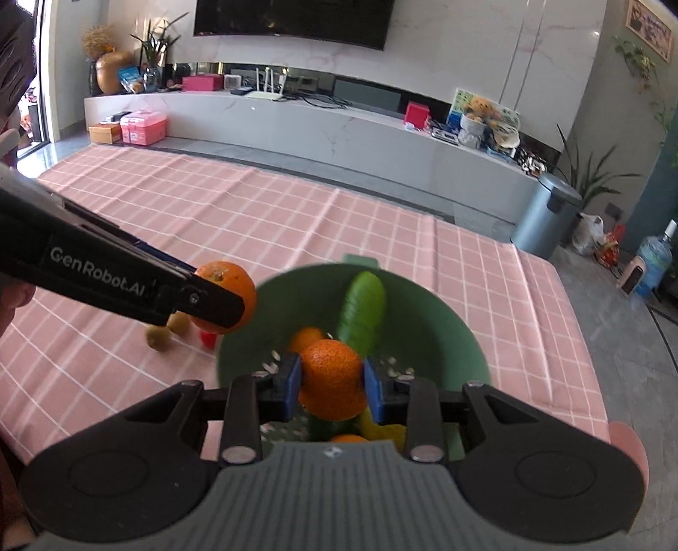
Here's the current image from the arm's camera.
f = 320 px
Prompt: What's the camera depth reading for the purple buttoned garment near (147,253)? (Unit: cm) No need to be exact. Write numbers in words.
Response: Not found.

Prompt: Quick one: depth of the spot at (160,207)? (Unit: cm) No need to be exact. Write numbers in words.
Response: Forty-three centimetres.

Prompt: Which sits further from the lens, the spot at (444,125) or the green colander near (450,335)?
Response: The spot at (444,125).

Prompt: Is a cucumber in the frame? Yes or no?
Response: Yes.

